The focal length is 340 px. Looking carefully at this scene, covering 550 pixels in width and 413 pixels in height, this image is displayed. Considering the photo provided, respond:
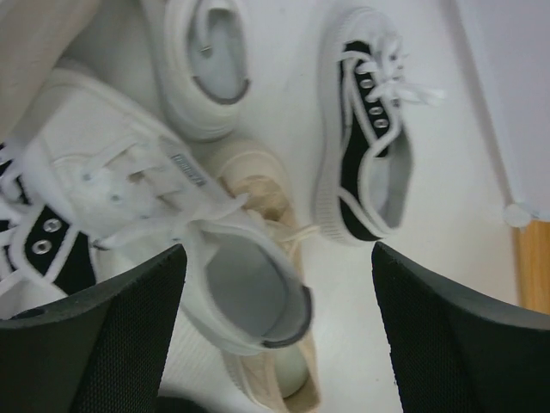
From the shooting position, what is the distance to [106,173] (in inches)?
7.45

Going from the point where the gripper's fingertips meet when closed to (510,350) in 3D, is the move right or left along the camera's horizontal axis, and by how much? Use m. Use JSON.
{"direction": "right", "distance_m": 0.042}

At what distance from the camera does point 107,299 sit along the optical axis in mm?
85

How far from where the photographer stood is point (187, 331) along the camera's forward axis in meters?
0.317

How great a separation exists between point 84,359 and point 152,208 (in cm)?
12.1

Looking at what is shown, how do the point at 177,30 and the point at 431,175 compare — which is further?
the point at 431,175

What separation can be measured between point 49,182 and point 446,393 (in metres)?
0.213

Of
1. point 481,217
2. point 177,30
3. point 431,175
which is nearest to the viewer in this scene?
point 177,30

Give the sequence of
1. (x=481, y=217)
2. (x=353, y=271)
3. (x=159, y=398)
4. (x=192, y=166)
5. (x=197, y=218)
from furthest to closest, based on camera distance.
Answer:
(x=481, y=217)
(x=353, y=271)
(x=159, y=398)
(x=192, y=166)
(x=197, y=218)

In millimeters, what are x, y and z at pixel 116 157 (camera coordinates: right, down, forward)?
(-95, -29, 194)

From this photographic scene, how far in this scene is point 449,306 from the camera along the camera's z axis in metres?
0.079

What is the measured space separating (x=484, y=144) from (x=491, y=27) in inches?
6.01

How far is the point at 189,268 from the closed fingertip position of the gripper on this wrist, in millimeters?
63

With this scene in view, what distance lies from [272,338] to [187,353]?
0.502ft

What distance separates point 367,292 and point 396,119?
0.689ft

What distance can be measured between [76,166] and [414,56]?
40.3 cm

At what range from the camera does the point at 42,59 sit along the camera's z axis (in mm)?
179

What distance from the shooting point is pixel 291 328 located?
20.9 centimetres

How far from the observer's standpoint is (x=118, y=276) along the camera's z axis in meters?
0.105

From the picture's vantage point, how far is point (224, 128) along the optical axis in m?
0.295

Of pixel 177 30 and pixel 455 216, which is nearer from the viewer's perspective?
pixel 177 30

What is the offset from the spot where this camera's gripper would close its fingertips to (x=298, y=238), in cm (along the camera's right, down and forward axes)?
(1.7, 0.7, 13.2)

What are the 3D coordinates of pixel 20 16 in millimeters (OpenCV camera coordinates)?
(-110, -81, 141)

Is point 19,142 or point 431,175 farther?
point 431,175

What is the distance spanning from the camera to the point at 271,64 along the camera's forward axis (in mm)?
342

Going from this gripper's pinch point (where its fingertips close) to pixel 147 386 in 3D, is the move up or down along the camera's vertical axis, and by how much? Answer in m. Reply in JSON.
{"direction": "down", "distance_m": 0.038}

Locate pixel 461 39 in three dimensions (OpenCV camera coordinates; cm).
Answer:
(24.7, -22.9, 45.3)
